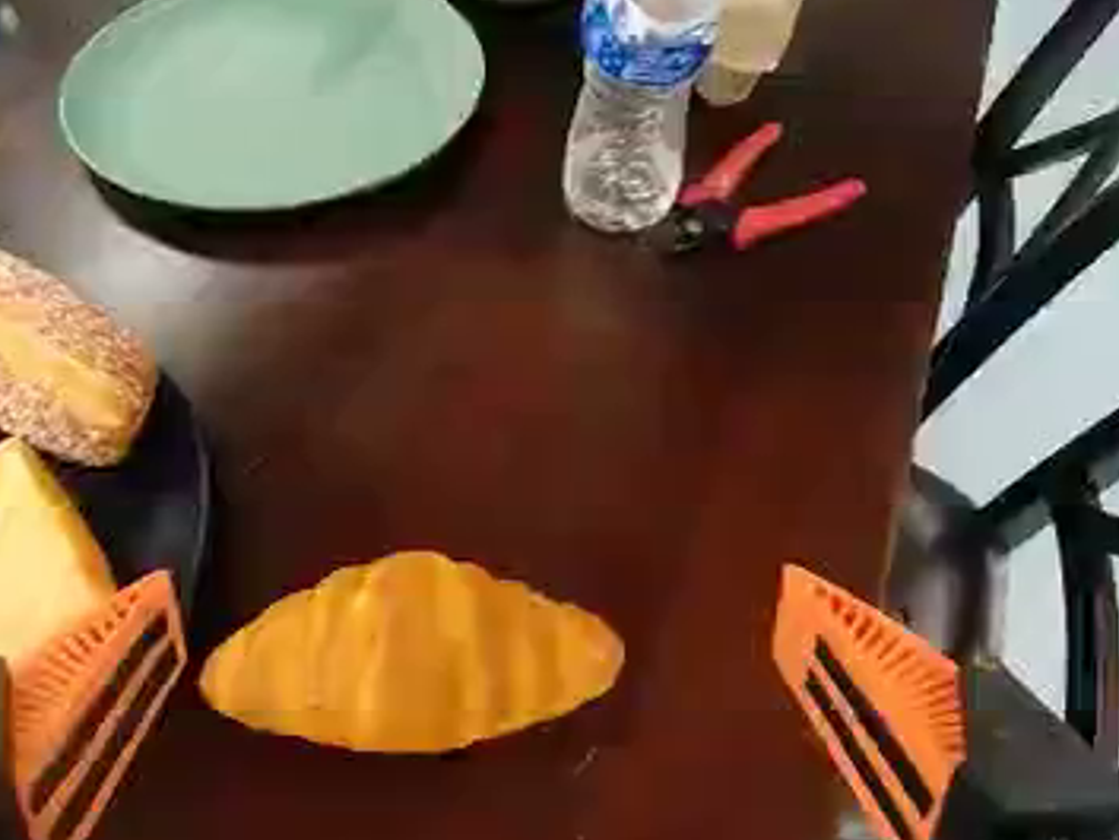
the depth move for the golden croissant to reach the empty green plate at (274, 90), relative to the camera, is farther
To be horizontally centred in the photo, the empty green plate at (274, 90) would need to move right.
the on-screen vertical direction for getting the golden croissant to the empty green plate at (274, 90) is up
